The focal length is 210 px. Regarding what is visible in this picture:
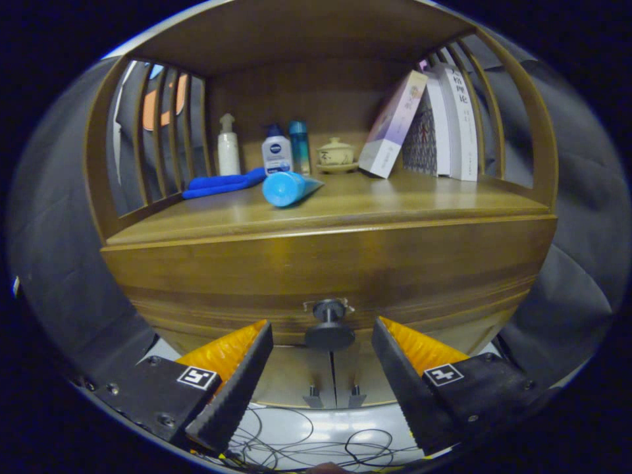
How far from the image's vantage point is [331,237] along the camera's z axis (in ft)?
0.46

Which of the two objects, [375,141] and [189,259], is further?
[375,141]

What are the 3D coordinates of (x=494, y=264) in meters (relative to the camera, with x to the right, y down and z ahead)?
(0.172, 0.030, 0.147)

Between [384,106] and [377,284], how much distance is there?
40.5 centimetres

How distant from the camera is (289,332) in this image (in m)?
0.18

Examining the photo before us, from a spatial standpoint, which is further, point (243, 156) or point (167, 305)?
point (243, 156)

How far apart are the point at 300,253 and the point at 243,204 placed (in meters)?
0.11

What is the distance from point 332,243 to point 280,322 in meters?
0.10

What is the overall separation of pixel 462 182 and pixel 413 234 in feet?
0.71

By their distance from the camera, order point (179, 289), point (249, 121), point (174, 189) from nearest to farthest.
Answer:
1. point (179, 289)
2. point (174, 189)
3. point (249, 121)

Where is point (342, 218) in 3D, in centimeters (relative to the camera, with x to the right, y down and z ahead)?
(1.7, -1.4, 14.2)

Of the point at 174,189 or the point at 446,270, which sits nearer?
the point at 446,270

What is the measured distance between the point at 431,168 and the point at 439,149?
46mm

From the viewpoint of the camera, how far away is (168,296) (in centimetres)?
16.9

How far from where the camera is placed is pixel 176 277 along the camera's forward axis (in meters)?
0.16

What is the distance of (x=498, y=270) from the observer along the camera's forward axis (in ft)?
0.49

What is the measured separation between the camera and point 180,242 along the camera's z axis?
0.484ft

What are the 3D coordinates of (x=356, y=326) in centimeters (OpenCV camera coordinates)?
(3.6, 9.2, 17.2)

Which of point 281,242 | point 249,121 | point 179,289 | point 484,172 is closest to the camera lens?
point 281,242

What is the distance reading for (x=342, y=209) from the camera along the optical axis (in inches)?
6.04

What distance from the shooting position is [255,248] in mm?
144

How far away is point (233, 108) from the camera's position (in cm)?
38.8

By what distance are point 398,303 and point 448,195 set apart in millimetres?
128
